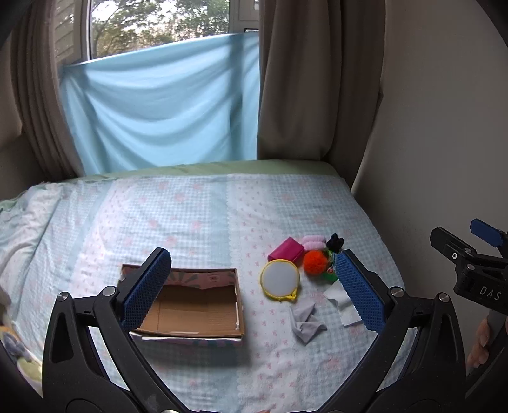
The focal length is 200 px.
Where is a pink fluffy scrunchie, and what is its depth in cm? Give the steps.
Position in the image: (312, 242)
Edge pixels: (300, 242), (325, 242)
Size in the image = 325 - 300 = 25 px
Physical size: about 7.7 cm
Distance = focal length * physical size / size in the image = 200 * 7.7 / 25 = 61.6 cm
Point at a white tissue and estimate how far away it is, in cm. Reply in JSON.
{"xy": [343, 301], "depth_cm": 45.0}
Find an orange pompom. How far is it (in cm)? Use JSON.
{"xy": [314, 261], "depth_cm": 49.9}
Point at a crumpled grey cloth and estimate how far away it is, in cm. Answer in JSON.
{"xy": [306, 321], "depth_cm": 41.9}
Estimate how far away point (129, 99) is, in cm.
82.4
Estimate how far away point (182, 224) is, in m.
0.651
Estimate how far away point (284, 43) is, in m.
0.593
